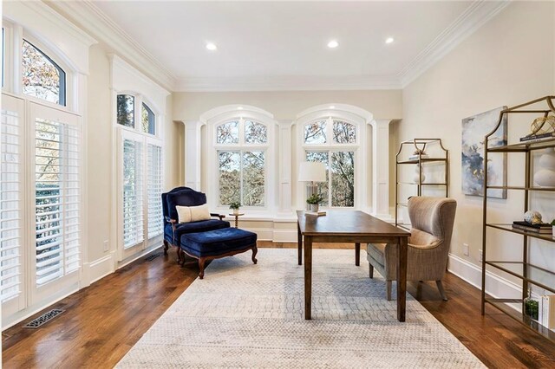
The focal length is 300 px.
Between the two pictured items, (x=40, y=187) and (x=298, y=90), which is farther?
(x=298, y=90)

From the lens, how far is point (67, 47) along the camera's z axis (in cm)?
298

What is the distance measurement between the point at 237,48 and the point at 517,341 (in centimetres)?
429

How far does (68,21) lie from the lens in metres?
2.95

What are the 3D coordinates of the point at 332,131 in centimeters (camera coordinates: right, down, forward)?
(108, -105, 580)

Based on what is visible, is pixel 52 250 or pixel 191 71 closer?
pixel 52 250

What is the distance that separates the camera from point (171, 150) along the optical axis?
5.39 m

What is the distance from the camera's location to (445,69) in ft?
12.7

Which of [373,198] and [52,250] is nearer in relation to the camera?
[52,250]

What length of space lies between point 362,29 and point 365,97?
5.93 feet

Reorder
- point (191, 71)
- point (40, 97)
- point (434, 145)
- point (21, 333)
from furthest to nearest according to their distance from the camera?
point (191, 71) → point (434, 145) → point (40, 97) → point (21, 333)

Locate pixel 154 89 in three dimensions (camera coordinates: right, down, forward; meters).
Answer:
(-1.96, -1.51, 4.72)

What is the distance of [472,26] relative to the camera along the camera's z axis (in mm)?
3293

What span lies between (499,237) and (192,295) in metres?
3.13

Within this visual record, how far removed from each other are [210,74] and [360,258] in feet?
12.6

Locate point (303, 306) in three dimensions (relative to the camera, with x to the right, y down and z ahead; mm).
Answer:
(250, 1153, 2803)

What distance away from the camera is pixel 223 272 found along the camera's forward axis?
146 inches

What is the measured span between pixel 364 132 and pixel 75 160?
4.68 metres

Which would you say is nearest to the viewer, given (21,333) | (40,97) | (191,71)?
(21,333)

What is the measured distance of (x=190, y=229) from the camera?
4027 millimetres

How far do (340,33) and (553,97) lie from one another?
2.31m

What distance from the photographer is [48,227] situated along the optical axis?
278 centimetres

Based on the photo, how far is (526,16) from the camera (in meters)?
2.64
